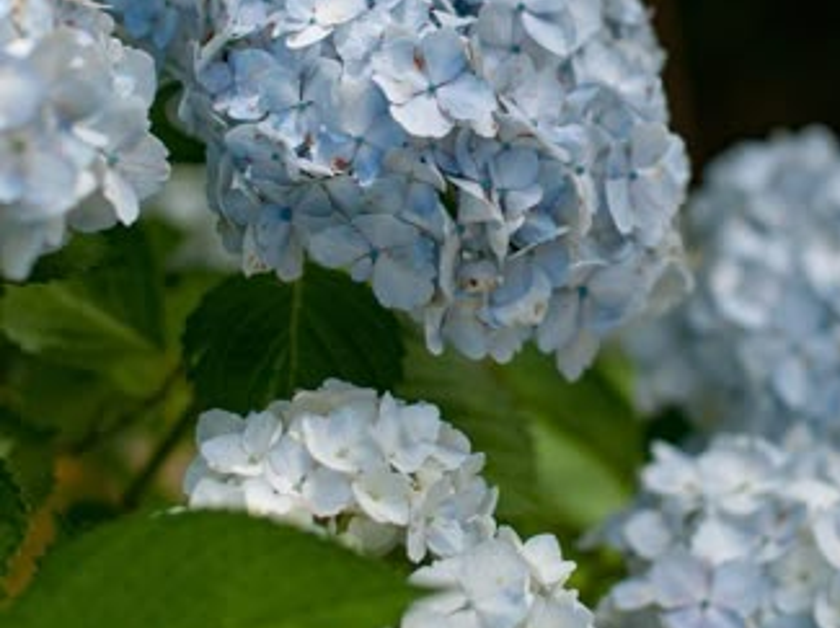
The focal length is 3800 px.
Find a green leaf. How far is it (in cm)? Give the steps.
Location: (288, 339)
Endpoints: (184, 350), (399, 326)
Apparent size = sqrt((399 - 184)**2 + (350 - 326)**2) = 216 px
Real size ~ 6.1 cm
Depth = focal length * real size / apparent size = 3800 * 6.1 / 216 = 107.3 cm
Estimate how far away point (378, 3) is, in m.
1.043
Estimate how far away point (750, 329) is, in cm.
128.3
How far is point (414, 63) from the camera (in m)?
1.029
